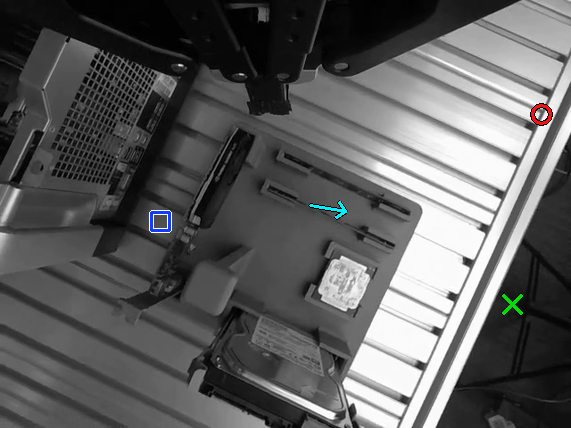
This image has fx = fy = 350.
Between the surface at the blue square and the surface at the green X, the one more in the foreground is the surface at the blue square.
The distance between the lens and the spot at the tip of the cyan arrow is 36.0 centimeters.
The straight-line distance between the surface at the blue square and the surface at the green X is 124.2 centimeters.
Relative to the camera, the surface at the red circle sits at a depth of 37.1 centimeters.
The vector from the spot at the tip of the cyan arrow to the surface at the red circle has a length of 23.6 centimeters.
